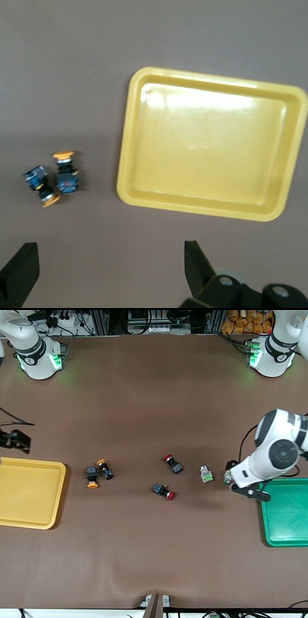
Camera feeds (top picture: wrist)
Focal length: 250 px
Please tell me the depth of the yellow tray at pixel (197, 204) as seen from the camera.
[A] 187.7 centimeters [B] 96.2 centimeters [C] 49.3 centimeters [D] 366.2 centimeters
[C] 49.3 centimeters
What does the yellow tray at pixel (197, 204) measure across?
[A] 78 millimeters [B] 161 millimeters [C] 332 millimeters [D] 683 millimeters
[C] 332 millimeters
